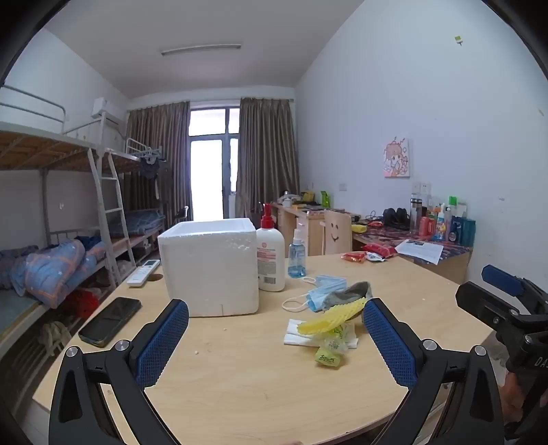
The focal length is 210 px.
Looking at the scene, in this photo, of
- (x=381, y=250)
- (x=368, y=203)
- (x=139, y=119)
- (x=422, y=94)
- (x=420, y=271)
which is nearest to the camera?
(x=420, y=271)

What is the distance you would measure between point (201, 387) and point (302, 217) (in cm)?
177.6

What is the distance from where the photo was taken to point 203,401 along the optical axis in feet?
0.577

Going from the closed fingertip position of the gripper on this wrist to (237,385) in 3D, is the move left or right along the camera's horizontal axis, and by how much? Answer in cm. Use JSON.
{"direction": "left", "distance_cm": 4.5}

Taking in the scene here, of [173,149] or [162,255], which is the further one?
[173,149]

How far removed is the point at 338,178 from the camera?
2.208 metres

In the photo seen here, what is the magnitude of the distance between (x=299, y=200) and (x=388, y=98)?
72.88 inches

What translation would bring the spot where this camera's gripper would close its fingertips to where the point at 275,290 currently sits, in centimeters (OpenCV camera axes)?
(-0.1, 7.9, 32.2)

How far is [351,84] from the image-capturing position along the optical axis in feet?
5.286

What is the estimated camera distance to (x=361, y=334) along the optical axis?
294 mm

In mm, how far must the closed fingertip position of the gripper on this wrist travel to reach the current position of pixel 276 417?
155

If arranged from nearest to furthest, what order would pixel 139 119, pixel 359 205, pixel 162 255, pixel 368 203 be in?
pixel 162 255 → pixel 368 203 → pixel 359 205 → pixel 139 119

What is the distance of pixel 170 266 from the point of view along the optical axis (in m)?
0.315

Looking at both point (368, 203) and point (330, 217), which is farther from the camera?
point (368, 203)

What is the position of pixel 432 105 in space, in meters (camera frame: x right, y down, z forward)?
(0.964, -0.814, 0.828)

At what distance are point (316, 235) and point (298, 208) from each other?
0.661 metres

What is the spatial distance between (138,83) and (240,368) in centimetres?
416.7

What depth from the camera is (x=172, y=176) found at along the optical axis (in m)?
3.169

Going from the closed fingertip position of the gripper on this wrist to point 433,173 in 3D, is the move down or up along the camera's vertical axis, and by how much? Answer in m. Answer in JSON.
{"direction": "up", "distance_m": 0.427}

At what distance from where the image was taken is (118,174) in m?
2.749

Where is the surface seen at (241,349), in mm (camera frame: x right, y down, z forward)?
(-50, 161, 273)

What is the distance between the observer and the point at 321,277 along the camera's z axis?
0.454 meters

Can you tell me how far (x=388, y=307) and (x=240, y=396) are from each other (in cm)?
32.0

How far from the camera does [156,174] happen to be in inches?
98.85

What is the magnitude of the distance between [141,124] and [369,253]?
410.1cm

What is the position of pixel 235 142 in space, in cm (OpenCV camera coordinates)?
(-71.5, -171.1, 346.7)

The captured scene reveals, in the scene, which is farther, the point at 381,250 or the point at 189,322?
the point at 381,250
